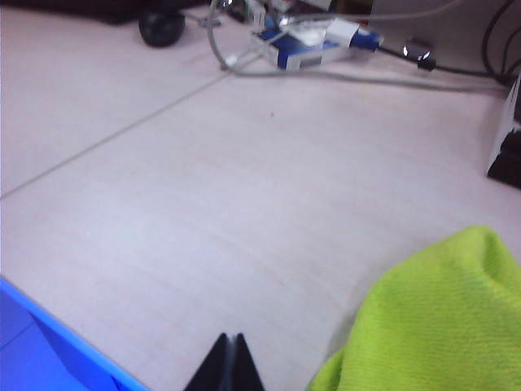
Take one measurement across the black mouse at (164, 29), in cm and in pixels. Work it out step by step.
True size ≈ 6.0 cm
Endpoints: (139, 27), (182, 31)
Apparent size = sqrt((182 - 139)^2 + (31 - 27)^2) = 43 px
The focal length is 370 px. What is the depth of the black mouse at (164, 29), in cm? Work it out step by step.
Depth = focal length * true size / apparent size = 370 * 6.0 / 43 = 51.6 cm
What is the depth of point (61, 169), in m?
0.315
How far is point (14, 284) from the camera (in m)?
0.231
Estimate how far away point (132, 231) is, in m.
0.270
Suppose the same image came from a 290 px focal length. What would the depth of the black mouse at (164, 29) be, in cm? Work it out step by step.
Depth = focal length * true size / apparent size = 290 * 6.0 / 43 = 40.5 cm
